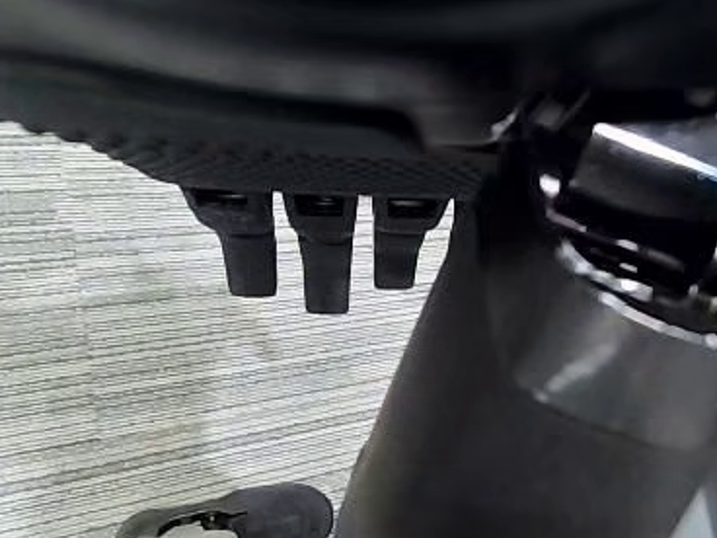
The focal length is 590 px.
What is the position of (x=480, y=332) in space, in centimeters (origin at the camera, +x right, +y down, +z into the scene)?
(1.6, 0.8, 7.5)

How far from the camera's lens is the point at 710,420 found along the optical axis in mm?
64

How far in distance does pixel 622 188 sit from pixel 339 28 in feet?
0.115

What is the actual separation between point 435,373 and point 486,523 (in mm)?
22

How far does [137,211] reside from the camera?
633 mm

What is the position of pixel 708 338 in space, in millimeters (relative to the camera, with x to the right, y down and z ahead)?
(38, 7, 60)

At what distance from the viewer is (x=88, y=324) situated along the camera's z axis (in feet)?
1.980

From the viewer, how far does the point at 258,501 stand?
501mm

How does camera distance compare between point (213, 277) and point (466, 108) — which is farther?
point (213, 277)

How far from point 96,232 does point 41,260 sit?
0.056 m

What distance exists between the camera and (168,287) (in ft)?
2.053

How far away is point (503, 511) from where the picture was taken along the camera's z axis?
7.7 cm

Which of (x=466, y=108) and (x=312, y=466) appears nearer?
(x=466, y=108)

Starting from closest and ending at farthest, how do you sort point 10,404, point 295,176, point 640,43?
point 640,43, point 295,176, point 10,404

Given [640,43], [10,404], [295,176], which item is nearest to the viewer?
[640,43]

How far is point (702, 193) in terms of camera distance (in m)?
0.064

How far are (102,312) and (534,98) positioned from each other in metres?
0.612

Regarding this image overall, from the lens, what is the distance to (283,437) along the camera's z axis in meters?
0.625

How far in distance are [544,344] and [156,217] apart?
24.24 inches

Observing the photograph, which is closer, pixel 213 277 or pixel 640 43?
pixel 640 43

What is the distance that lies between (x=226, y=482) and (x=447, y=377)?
0.583m

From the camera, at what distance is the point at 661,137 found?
6.2 centimetres

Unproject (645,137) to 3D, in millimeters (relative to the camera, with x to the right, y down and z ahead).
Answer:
(31, -14, 62)
